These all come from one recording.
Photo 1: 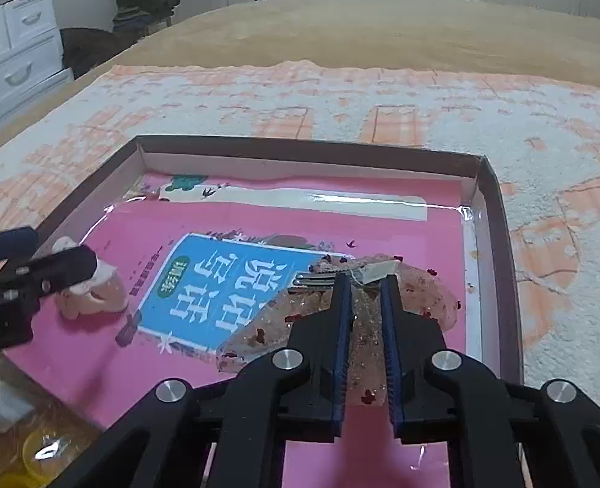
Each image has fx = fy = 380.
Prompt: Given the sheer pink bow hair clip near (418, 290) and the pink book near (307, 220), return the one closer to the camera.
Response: the sheer pink bow hair clip

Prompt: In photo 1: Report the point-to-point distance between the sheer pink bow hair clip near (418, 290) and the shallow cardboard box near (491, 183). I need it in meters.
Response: 0.112 metres

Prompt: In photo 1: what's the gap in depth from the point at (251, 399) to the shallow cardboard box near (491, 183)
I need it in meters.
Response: 0.144 metres

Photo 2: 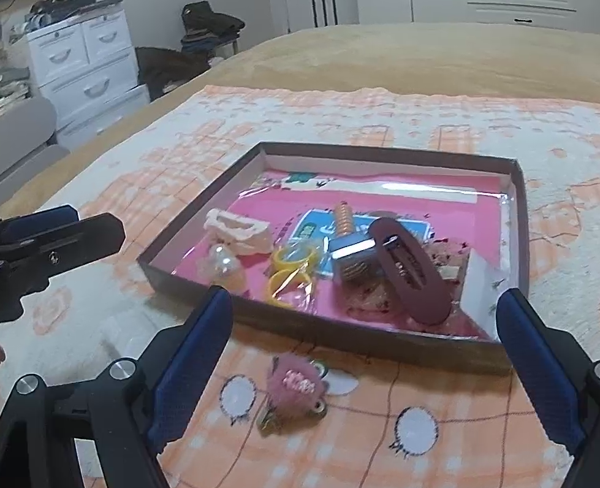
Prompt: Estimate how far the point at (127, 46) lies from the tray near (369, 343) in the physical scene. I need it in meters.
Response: 1.790 metres

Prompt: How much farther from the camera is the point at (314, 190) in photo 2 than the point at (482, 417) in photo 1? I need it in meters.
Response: 0.359 metres

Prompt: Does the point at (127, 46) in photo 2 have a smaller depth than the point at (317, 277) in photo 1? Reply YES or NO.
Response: NO

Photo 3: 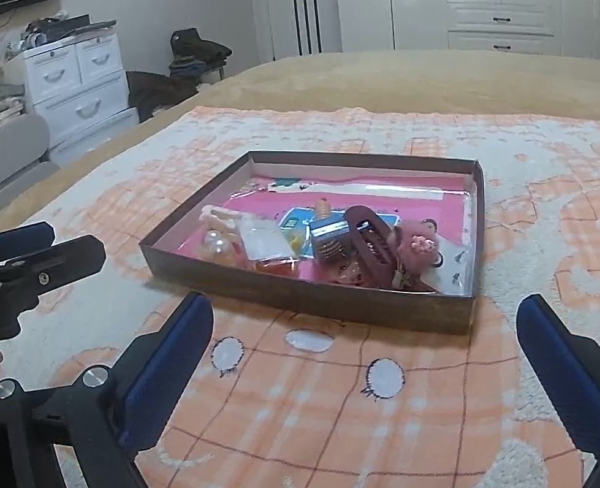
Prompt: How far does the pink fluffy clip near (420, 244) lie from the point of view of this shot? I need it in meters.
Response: 0.254 metres

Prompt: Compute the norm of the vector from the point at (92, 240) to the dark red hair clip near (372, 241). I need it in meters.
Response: 0.221 metres

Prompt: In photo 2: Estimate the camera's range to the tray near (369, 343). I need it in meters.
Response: 0.232 metres

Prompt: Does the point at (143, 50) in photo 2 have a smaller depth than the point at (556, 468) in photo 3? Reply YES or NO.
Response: NO

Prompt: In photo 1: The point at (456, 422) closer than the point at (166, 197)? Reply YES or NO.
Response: YES

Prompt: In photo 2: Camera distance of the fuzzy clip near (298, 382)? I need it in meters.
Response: 0.206 metres

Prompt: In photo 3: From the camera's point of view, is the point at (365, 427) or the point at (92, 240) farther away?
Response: the point at (365, 427)

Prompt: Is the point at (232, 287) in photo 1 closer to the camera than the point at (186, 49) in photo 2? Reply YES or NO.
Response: YES

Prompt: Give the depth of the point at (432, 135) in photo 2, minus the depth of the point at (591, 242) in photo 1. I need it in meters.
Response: 0.258 metres

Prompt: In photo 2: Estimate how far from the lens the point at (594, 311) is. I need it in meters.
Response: 0.211 metres

